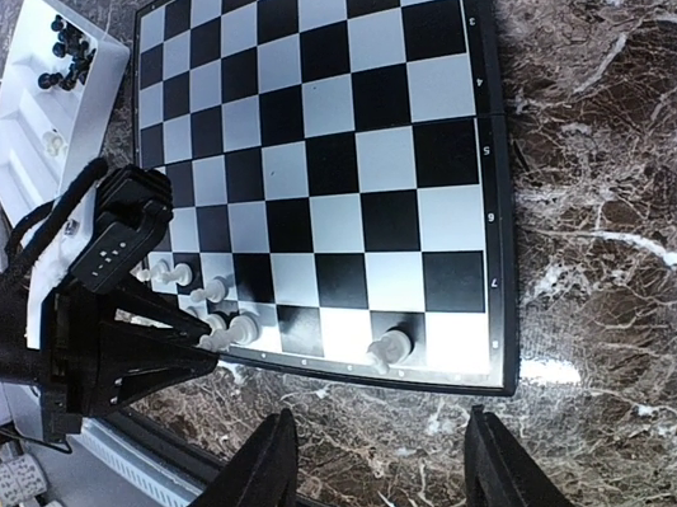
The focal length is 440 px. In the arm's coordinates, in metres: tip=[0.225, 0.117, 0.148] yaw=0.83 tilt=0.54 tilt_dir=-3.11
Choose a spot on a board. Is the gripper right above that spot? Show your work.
Board: at (319, 116)
Spot straight below the gripper: (480, 303)
Offset right in the picture: about -0.088 m
Offset up in the picture: about 0.095 m
Picture right, in the arm's axes = (cos(yaw), sin(yaw)) = (cos(0.83), sin(0.83)) = (0.675, 0.738)
Picture up, in the arm's axes = (-sin(yaw), cos(yaw)) = (-0.738, 0.675)
Move = offset right * picture right + offset up * picture up = -0.088 * (0.675, 0.738) + 0.095 * (-0.738, 0.675) = (-0.130, -0.001) m
Target = tip + move = (0.225, 0.117) + (-0.130, -0.001) = (0.095, 0.116) m
Length of the move = sqrt((-0.130)^2 + (-0.001)^2) = 0.130 m
Lined up (within 0.02 m)? 0.130 >= 0.02, so no
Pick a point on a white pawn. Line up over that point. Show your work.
White pawn: at (215, 291)
Spot straight below the gripper: (480, 303)
Offset right in the picture: about -0.168 m
Offset up in the picture: about -0.010 m (measured in the arm's xy plane; from this camera angle, the point appears above the landing spot)
Picture right, in the arm's axes = (cos(yaw), sin(yaw)) = (cos(0.83), sin(0.83)) = (0.675, 0.738)
Picture up, in the arm's axes = (-sin(yaw), cos(yaw)) = (-0.738, 0.675)
Move = offset right * picture right + offset up * picture up = -0.168 * (0.675, 0.738) + (-0.010) * (-0.738, 0.675) = (-0.106, -0.131) m
Target = tip + move = (0.225, 0.117) + (-0.106, -0.131) = (0.119, -0.014) m
Length of the move = sqrt((-0.106)^2 + (-0.131)^2) = 0.169 m
Lined up before moving (within 0.02 m)? 0.169 >= 0.02, so no
